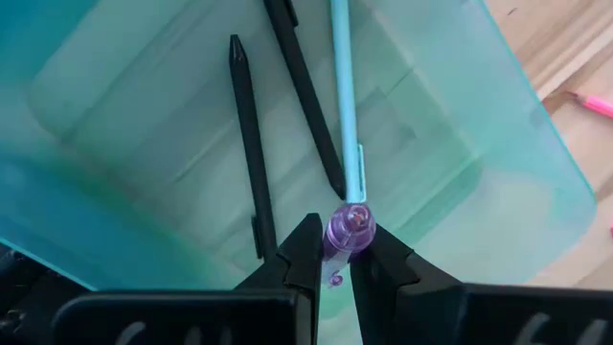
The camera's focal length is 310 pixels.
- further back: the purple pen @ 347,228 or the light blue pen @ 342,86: The light blue pen
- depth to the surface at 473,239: 23.9cm
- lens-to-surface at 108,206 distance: 16.8cm
